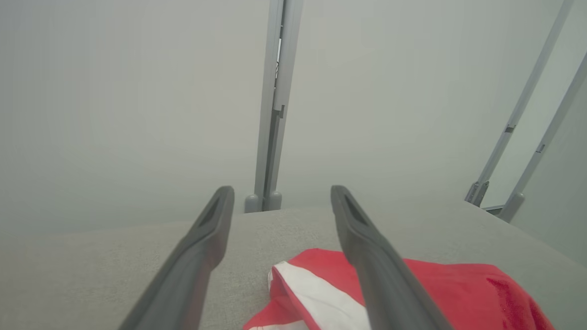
- Compute the depth of the surface at [247, 307] in camera coordinates. [cm] A rough figure will do. Number only.
= 24
- What is the true 3D distance from the garment at pixel [465, 293] to the surface at [36, 104], in cm? A rough figure will do. Number only.
= 71
- Estimate the distance from the camera to the garment at pixel [465, 293]. [cm] A rough figure will do. Number only.
= 18
- Is the surface at [36, 104] located more distant from the camera compared to the surface at [361, 21]? (Y/N)
= N
- What is the Euclidean distance between the surface at [247, 307] and the surface at [41, 36], in cm? A rough figure will do. Number only.
= 57
